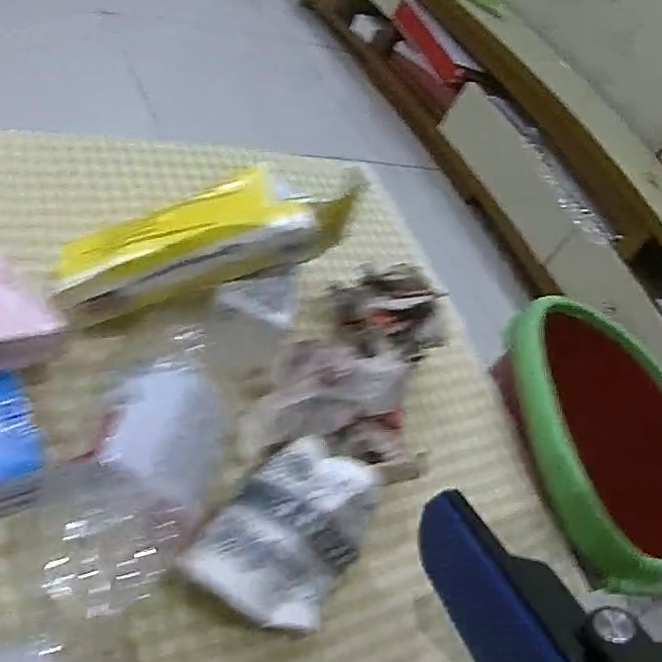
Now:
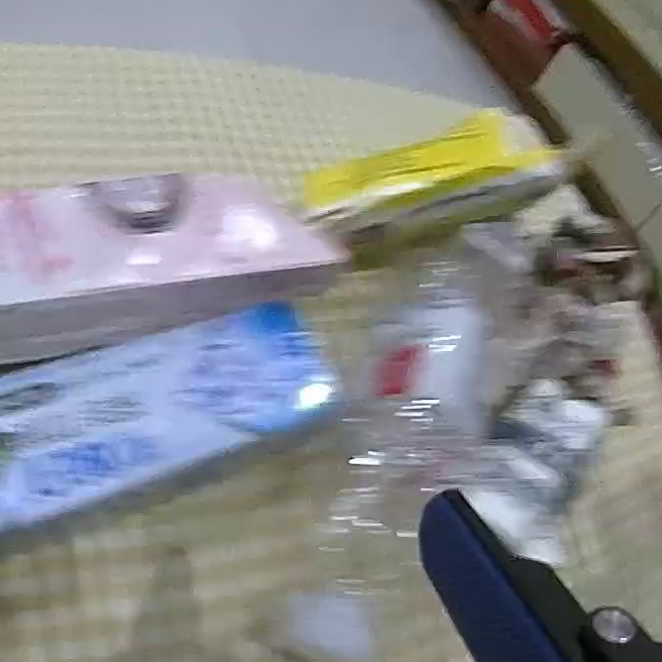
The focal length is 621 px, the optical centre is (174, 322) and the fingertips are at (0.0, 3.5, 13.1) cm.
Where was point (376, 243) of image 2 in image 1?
[121, 309]
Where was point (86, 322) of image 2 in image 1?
out of view
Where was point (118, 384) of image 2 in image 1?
out of view
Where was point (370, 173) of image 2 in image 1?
[119, 240]
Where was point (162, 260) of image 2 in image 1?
out of view
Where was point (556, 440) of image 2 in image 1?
[303, 501]
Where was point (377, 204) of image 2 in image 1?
[111, 271]
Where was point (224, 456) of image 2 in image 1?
out of view
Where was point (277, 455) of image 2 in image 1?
[7, 510]
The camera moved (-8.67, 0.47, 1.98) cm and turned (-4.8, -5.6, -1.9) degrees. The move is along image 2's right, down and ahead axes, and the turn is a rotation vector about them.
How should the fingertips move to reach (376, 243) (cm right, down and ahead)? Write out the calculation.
Same point in image 1: (121, 309)
Lens distortion: small
Without the rotation = (121, 309) rotated by (4.8, 5.6, 1.9) degrees = (183, 256)
Disparity in x = 183 - 376 = -193 px
Pixels from centre = 183 - 174 = 9 px
Depth = (focal length * move right - pixels from centre * move ahead) / disparity = (621 * (-8.67) - 9 * 1.98) / (-193) = (-5384.07 - 17.82) / (-193) = -5401.89 / (-193) = 28.0 cm
Right of the camera ≈ 9.5 cm
Down from the camera ≈ -3.7 cm
From the fingertips = (right, down, depth) - fingertips = (9.5, -3.7, 28.0) - (0.0, 3.5, 13.1) = (9.5, -7.2, 14.9) cm
Between the fingers? no
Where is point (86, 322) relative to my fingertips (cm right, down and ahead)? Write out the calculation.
Same point in image 1: out of view, so can't triangulate
Depth ≈ 18.5 cm
Right of the camera = (x - centre x) * depth / focal length = (86 - 174) * 18.5 / 621 = -2.6 cm
Down from the camera = (y - centre y) * depth / focal length = (322 - 322) * 18.5 / 621 = 0.0 cm
From the fingertips = (right, down, depth) - fingertips = (-2.6, 0.0, 18.5) - (0.0, 3.5, 13.1) = (-2.6, -3.5, 5.4) cm
Between the fingers? no
